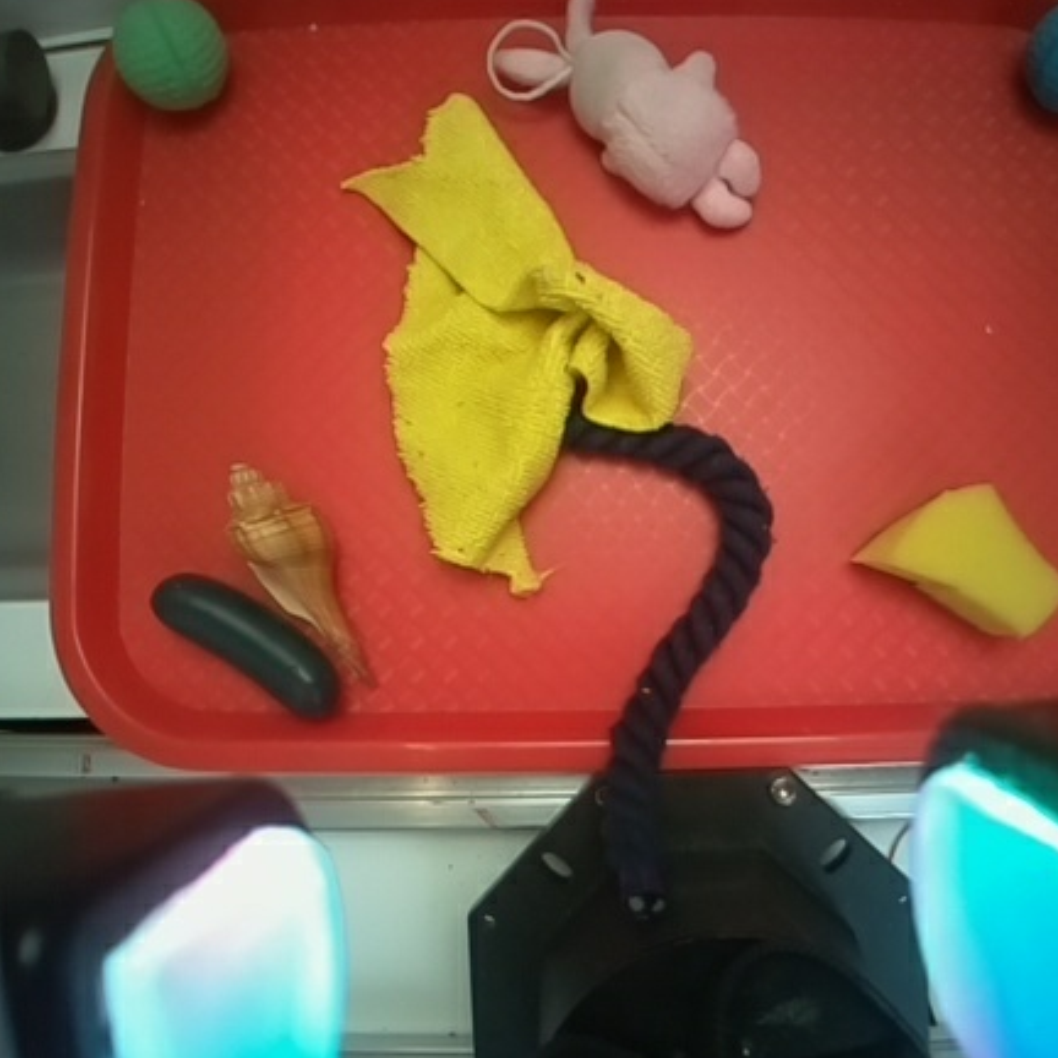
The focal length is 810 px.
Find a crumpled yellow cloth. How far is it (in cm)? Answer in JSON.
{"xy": [491, 348], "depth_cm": 26.9}
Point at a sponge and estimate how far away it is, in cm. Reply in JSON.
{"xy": [968, 559], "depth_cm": 27.0}
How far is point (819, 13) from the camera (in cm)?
29.7
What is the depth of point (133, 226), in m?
0.287
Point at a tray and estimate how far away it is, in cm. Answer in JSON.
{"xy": [944, 312], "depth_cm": 29.1}
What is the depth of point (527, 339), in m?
0.267
